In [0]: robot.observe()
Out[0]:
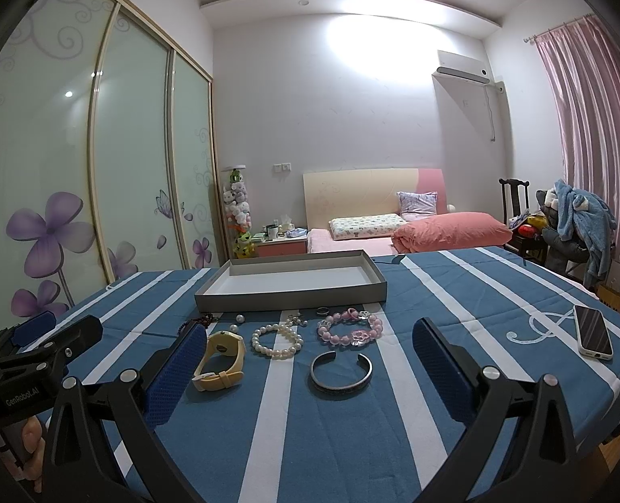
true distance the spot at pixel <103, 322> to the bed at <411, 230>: 137.8cm.
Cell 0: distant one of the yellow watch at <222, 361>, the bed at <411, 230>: The bed.
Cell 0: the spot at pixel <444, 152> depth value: 217.0cm.
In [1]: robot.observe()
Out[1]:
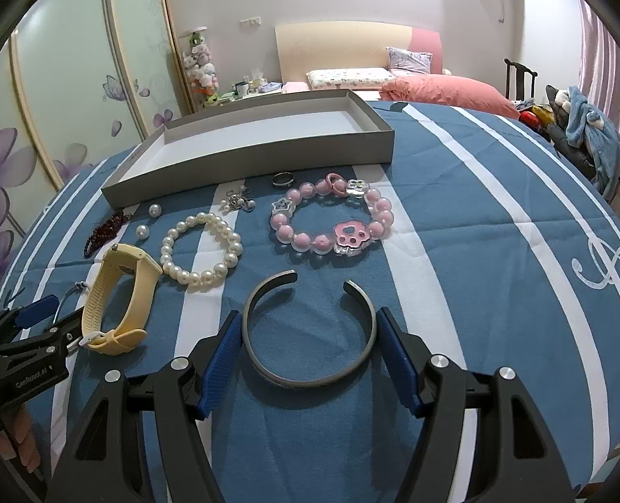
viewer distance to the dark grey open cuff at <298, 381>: 9.9cm.
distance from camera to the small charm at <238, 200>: 19.7cm.
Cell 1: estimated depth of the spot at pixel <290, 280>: 13.8cm.
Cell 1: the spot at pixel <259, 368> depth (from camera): 10.4cm.
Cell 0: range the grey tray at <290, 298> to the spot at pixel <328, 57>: 259.2cm.
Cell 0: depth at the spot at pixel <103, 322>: 34.2cm.
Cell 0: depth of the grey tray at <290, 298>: 37.4cm.
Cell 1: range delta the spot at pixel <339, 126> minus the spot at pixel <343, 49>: -120.9cm.
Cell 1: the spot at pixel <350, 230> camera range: 15.9cm.
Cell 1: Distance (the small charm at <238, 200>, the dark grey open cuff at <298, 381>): 15.0cm.
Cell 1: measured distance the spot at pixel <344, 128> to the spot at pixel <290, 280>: 22.4cm.
